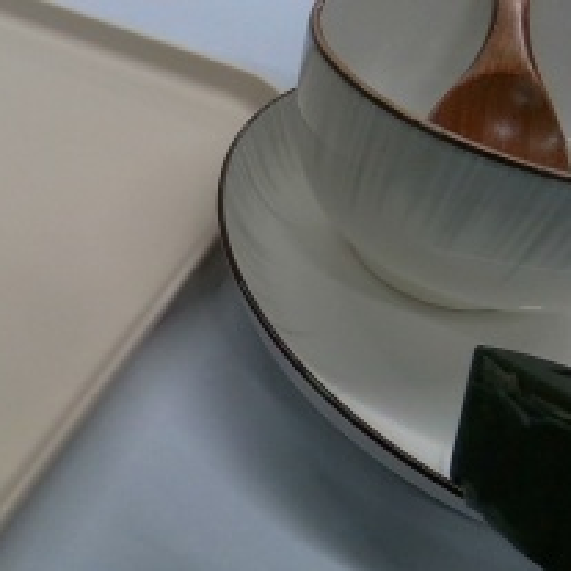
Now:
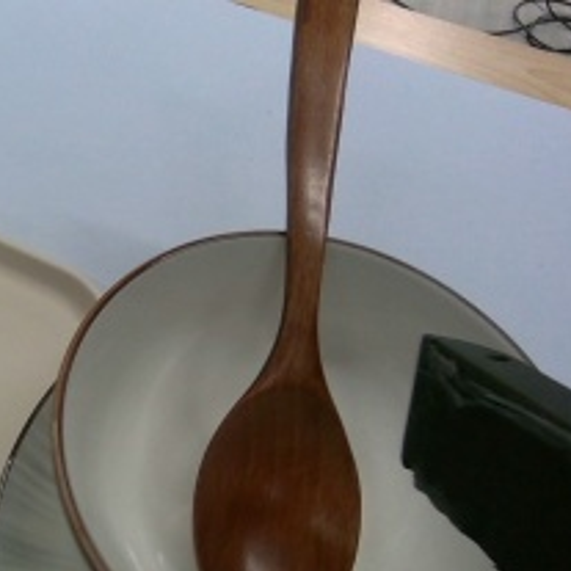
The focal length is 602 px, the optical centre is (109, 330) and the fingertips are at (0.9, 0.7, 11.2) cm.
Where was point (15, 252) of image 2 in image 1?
[187, 59]
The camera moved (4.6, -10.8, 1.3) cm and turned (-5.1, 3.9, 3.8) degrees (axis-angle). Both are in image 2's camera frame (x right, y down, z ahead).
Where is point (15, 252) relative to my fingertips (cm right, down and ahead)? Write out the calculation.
Match in image 1: (187, 59)
Lens distortion: small
With the camera's turn undone = (187, 59) rotated by (5.1, -3.9, -3.8) degrees = (128, -10)
Parallax in y = -10 − 252 = -262 px
Pixels from centre = -10 − 330 = -340 px
Depth = (focal length × move down − pixels from centre × move ahead) / parallax = (602 × (-10.8) − (-340) × 1.3) / (-262) = (-6501.6 − (-442)) / (-262) = -6059.6 / (-262) = 23.1 cm
Right of the camera = (x − centre x) × depth / focal length = (15 − 109) × 23.1 / 602 = -3.6 cm
Down from the camera = (y − centre y) × depth / focal length = (252 − 330) × 23.1 / 602 = -3.0 cm
From the fingertips = (right, down, depth) − fingertips = (-3.6, -3.0, 23.1) − (0.9, 0.7, 11.2) = (-4.5, -3.7, 11.9) cm
Between the fingers? no
